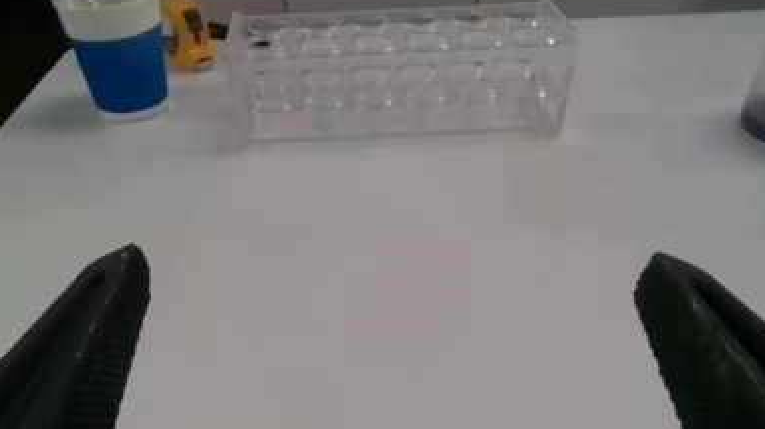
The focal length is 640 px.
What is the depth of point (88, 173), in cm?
45.4
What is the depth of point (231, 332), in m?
0.33
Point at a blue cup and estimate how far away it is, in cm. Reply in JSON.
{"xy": [116, 30], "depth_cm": 46.3}
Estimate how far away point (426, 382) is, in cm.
29.6
